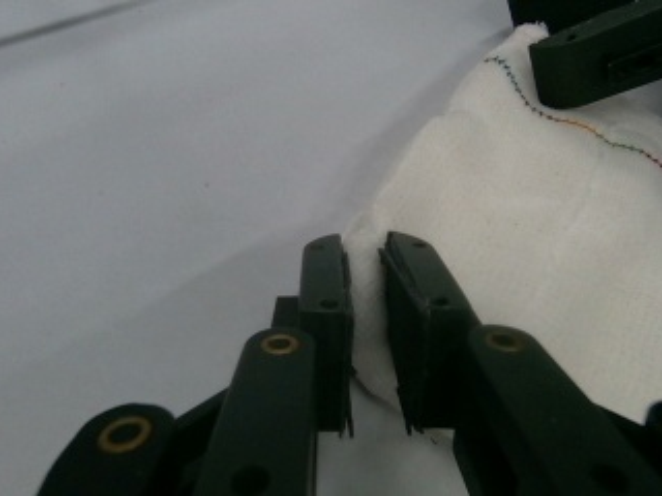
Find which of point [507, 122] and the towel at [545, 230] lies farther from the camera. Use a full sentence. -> Between point [507, 122] and the towel at [545, 230], the greater distance from the camera belongs to point [507, 122].
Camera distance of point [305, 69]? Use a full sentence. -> The distance from the camera to point [305, 69] is 15.1 cm.
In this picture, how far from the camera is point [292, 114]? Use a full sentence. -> From the viewpoint of this photo, point [292, 114] is 14.1 cm away.
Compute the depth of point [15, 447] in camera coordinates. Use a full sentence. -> In camera coordinates, point [15, 447] has a depth of 8.8 cm.
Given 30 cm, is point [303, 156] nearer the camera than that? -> yes
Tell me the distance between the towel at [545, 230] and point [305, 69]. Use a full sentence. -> The vector from the towel at [545, 230] to point [305, 69] has a length of 9.3 cm.
